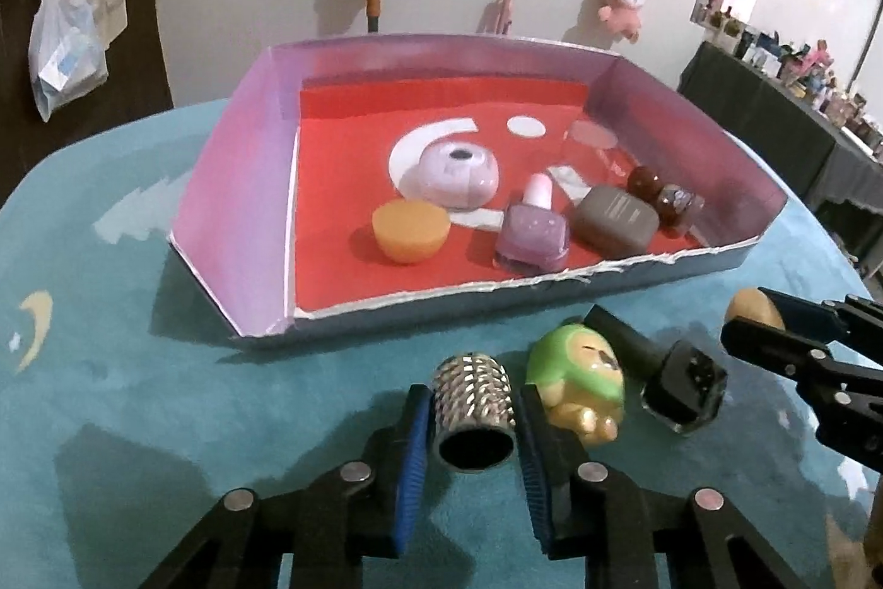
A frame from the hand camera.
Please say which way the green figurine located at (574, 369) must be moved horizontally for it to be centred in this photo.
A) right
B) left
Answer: B)
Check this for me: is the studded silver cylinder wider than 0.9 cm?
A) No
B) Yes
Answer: B)
